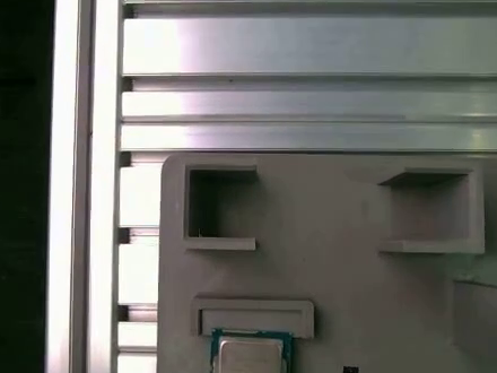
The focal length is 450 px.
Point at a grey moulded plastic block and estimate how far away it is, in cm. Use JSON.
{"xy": [253, 314], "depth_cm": 21.3}
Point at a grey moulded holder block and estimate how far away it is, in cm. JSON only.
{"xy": [436, 201], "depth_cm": 21.3}
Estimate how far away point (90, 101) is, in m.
0.241
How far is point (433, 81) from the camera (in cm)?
23.3
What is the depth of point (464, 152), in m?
0.229
